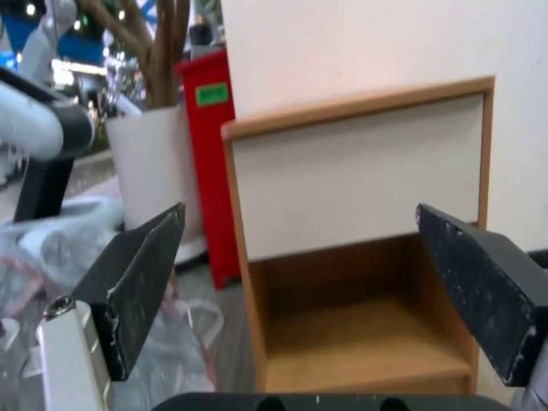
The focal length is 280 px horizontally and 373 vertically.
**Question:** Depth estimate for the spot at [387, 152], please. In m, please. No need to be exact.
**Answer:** Maybe 0.40 metres.

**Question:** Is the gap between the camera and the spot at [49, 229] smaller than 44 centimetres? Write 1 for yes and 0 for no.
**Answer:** 0

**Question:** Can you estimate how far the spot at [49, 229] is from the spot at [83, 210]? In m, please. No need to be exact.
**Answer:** It comes to 0.20 metres.

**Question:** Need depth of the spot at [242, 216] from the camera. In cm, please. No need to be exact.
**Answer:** Depth: 43 centimetres.

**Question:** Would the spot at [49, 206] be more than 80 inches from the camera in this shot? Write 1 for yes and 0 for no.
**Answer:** 0

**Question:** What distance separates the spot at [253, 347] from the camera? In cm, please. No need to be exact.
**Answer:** Depth: 49 centimetres.

